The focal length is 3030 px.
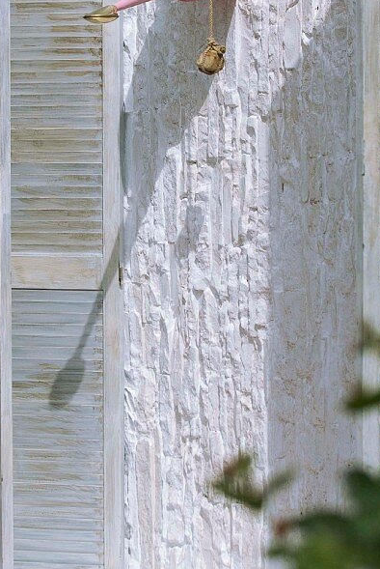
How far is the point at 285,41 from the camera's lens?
27.8 feet

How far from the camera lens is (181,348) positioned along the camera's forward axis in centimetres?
891

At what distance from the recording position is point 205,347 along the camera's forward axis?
8.81 meters

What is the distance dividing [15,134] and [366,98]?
6.91 ft

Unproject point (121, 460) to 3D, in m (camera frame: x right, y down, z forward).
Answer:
(-0.21, 0.53, 9.08)

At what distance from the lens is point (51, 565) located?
30.2ft

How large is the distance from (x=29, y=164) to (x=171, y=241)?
2.01 feet

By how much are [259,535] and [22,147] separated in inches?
58.9

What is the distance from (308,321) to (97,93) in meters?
1.13

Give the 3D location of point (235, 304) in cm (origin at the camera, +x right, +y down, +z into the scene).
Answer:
(13, 6, 868)

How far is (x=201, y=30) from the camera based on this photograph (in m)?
8.78

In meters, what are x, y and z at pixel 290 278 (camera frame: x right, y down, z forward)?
(0.28, -0.02, 8.45)

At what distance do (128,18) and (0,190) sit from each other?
0.70 metres

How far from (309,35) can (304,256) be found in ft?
2.00

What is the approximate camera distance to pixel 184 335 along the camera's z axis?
29.2ft

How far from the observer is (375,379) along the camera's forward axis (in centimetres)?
752

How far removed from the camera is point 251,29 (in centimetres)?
862

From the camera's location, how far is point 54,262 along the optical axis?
362 inches
